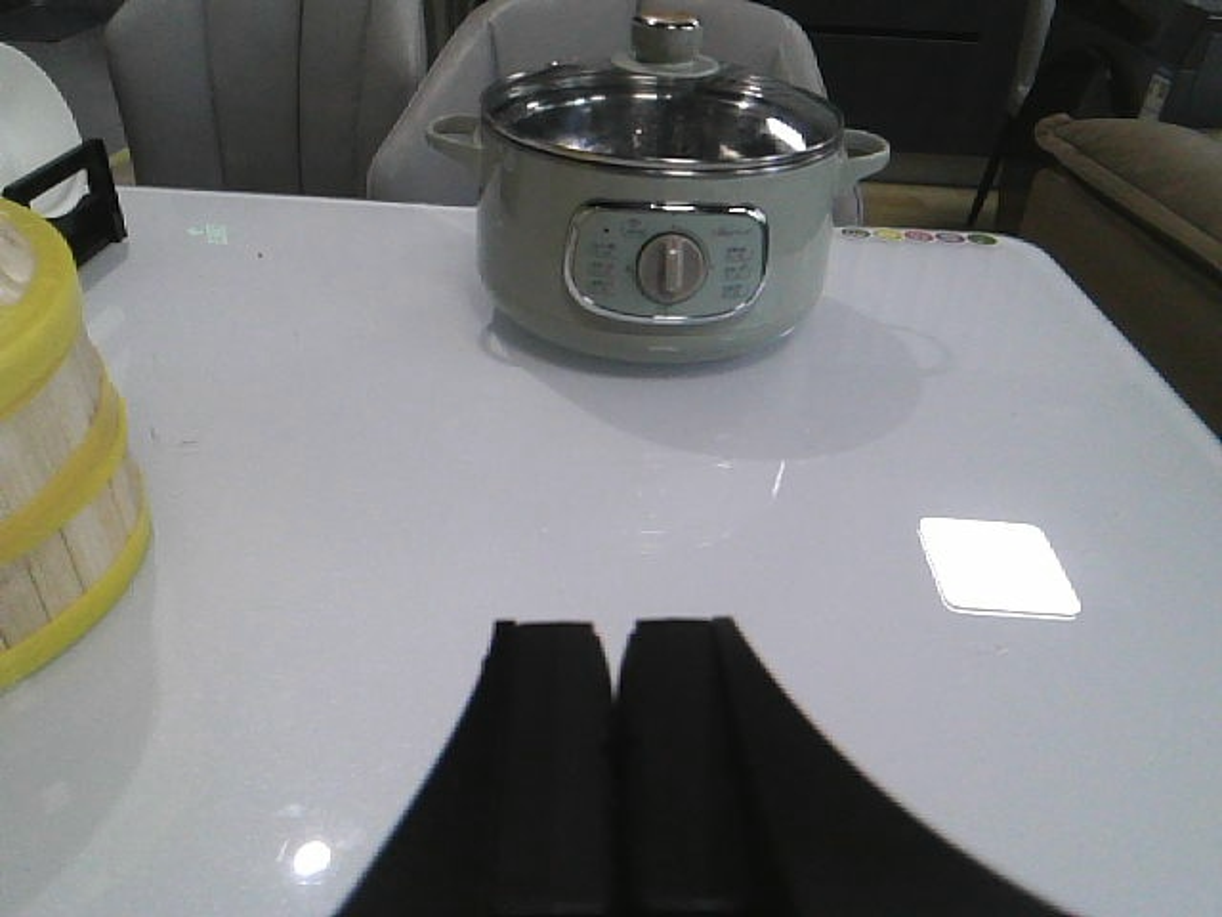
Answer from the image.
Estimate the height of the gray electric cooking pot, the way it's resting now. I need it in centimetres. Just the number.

18.2

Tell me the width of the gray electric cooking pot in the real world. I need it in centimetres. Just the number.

25.3

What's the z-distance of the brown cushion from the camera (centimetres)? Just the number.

129.1

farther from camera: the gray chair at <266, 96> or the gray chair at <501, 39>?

gray chair at <266, 96>

